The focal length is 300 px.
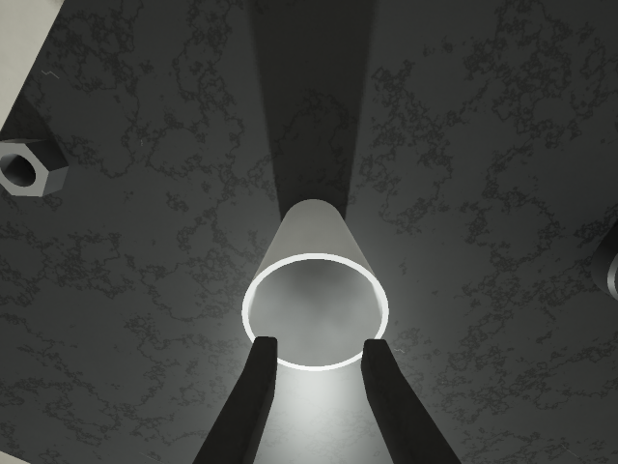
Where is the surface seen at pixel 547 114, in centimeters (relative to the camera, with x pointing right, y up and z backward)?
(17.4, 8.6, -22.3)

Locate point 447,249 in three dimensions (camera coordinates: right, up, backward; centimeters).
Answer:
(12.2, -1.6, -26.9)

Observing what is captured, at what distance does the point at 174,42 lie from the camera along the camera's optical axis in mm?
205

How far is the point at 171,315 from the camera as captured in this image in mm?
299

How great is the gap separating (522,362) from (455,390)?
0.249ft

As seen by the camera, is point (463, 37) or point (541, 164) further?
point (541, 164)

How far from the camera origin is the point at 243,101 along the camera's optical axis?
22.0 cm

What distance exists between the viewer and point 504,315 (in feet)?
0.979

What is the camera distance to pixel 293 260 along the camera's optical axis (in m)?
0.142

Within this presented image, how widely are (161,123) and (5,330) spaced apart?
0.914ft

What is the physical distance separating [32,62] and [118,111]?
114.0 centimetres

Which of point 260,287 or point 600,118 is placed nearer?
point 260,287

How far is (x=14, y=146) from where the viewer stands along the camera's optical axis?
8.40 inches

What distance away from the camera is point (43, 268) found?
277mm

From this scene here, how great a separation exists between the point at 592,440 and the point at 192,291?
510 mm

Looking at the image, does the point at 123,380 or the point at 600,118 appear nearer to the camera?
the point at 600,118

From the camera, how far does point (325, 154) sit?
0.771 ft
